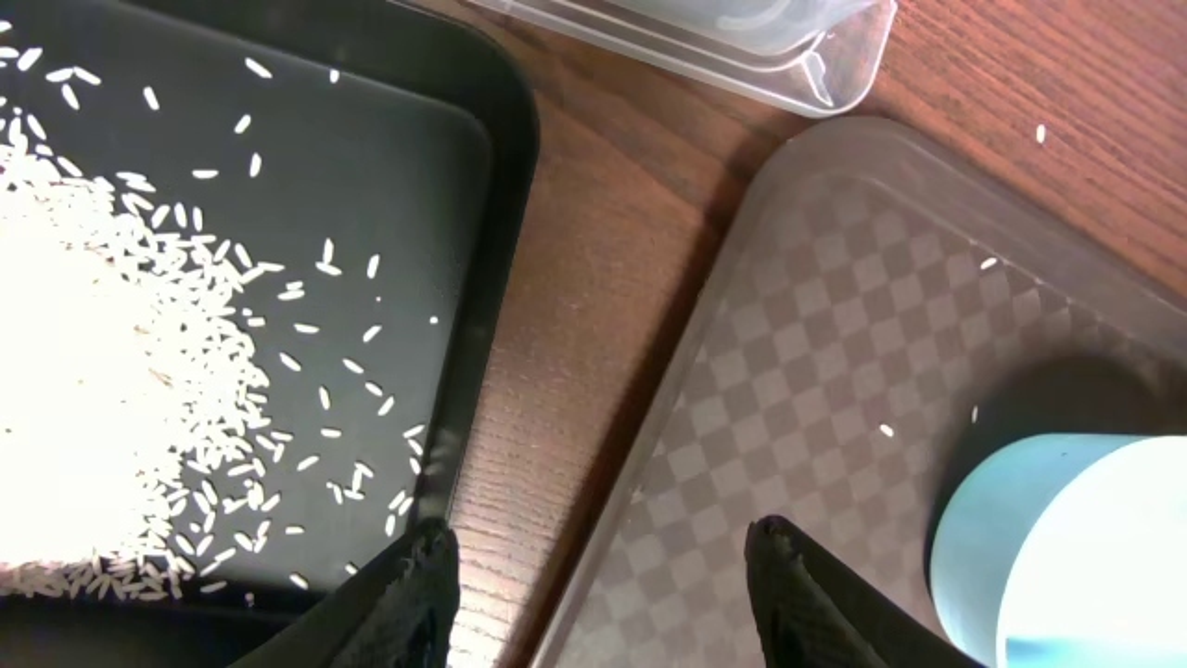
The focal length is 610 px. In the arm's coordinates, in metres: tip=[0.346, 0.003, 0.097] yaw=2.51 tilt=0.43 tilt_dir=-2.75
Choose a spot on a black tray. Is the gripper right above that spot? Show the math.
Black tray: at (397, 147)
Where the gripper would land: (519, 407)
Gap right in the picture ≈ -0.037 m
Gap up in the picture ≈ 0.081 m
Picture right, in the arm's axes = (cos(yaw), sin(yaw)) = (cos(2.51), sin(2.51)) = (-0.807, 0.590)
Picture up, in the arm's axes = (-sin(yaw), cos(yaw)) = (-0.590, -0.807)
Move = gap right × picture right + gap up × picture up = -0.037 × (-0.807, 0.590) + 0.081 × (-0.590, -0.807) = (-0.018, -0.087) m
New position = tip + move = (0.346, 0.003) + (-0.018, -0.087) = (0.328, -0.084) m
Distance to move = √((-0.018)² + (-0.087)²) = 0.089 m
Lined up (within 0.02 m)? 0.089 ≥ 0.02, so no
